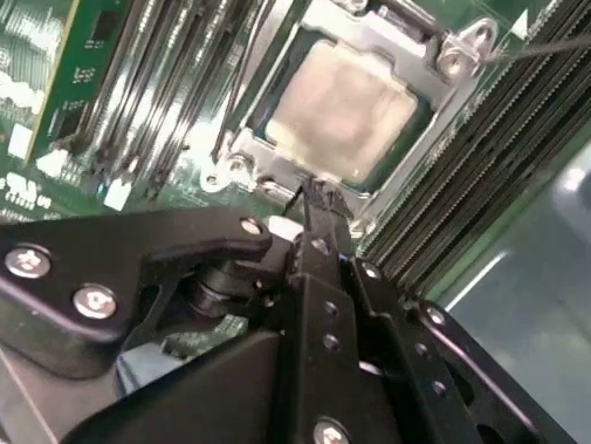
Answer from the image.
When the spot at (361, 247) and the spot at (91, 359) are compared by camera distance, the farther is the spot at (361, 247).
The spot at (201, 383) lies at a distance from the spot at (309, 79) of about 12 centimetres.
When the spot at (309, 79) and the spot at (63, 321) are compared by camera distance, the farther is the spot at (309, 79).
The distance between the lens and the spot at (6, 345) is 7 centimetres.
